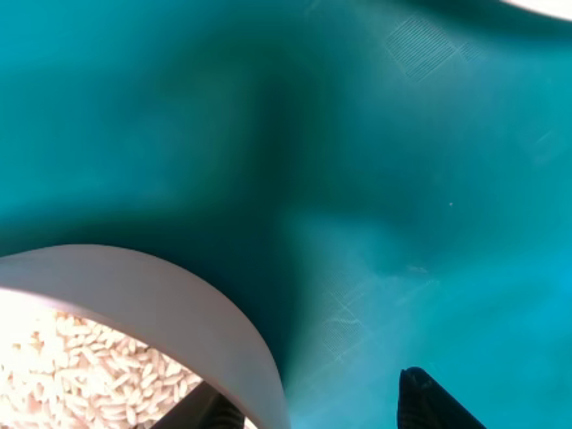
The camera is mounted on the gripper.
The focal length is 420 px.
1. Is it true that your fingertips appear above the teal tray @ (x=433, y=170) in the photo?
No.
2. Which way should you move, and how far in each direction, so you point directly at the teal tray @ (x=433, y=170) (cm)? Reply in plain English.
It needs 3.0 cm right and 3.9 cm up.
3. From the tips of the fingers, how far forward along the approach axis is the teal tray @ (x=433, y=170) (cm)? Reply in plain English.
Estimated 3.6 cm.
